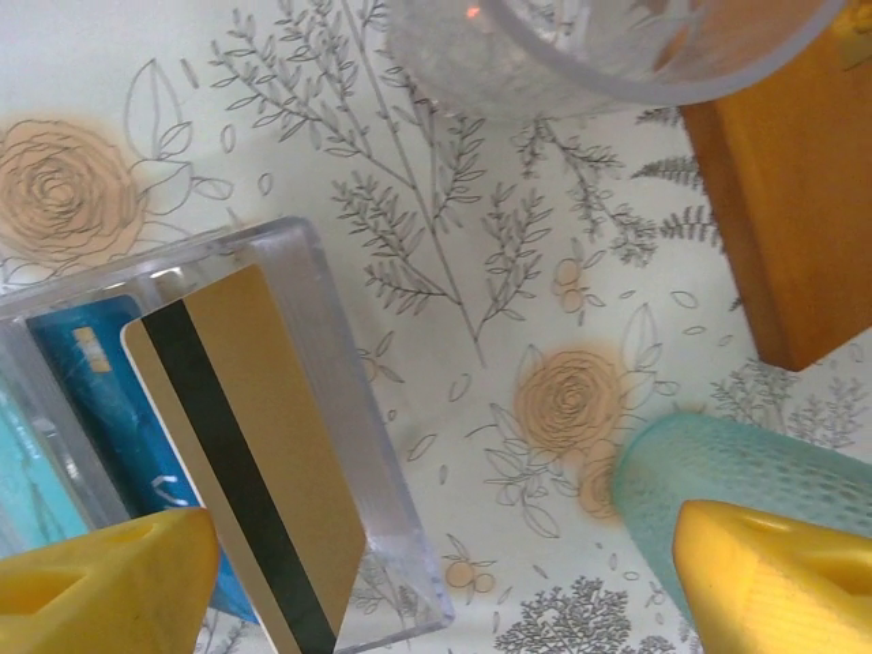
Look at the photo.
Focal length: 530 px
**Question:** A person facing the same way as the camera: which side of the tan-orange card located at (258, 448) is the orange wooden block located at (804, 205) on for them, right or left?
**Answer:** right

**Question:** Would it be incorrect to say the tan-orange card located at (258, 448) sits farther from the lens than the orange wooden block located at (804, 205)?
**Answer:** yes

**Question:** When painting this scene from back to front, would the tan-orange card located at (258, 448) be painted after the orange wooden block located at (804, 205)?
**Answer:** yes

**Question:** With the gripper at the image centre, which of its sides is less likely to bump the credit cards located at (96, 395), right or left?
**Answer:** right

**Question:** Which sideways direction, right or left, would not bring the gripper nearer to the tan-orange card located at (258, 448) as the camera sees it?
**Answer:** right

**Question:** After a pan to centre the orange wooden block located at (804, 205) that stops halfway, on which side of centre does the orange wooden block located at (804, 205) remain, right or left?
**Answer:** right

